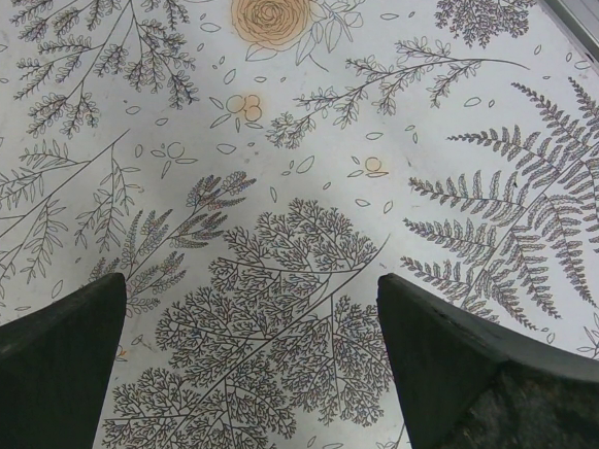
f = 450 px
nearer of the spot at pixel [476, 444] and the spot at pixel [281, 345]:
spot at pixel [476, 444]
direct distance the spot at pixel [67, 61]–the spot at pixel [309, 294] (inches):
6.4
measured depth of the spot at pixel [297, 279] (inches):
8.1
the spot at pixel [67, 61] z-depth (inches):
8.2
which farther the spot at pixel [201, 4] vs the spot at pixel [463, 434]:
spot at pixel [201, 4]
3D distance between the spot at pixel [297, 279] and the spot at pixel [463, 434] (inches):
4.7
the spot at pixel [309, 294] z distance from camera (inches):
8.1
